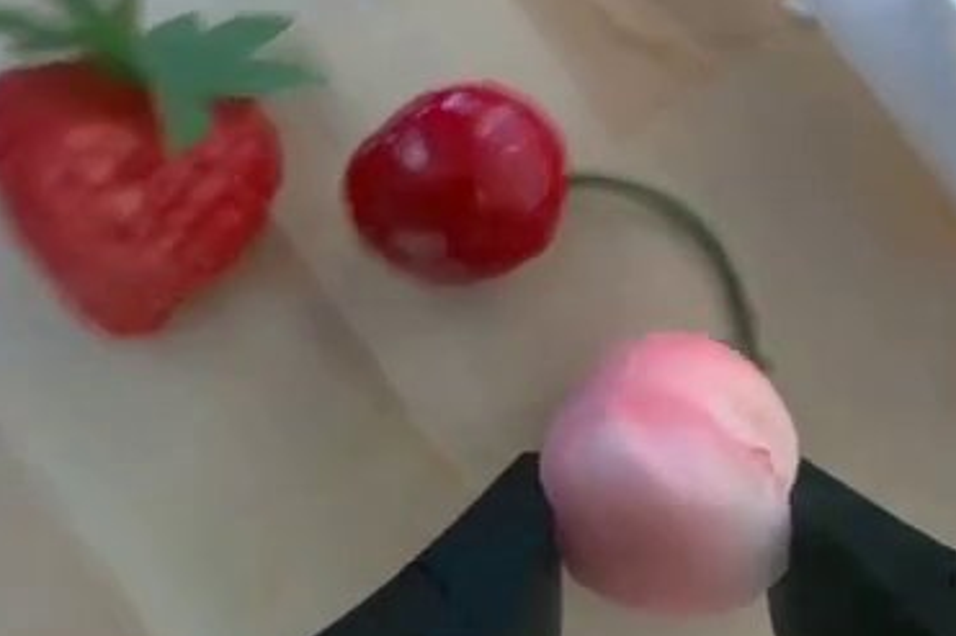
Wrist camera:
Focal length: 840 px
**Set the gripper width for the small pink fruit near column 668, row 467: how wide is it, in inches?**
My estimate is 1.1 inches.

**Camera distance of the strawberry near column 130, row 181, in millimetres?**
It's about 94 millimetres away.

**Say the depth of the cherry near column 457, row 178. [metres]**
Roughly 0.098 metres.

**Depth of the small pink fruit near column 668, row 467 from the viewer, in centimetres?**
The camera is 8.6 centimetres from the small pink fruit near column 668, row 467.

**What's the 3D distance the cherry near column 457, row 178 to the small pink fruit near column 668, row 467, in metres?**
0.042 metres

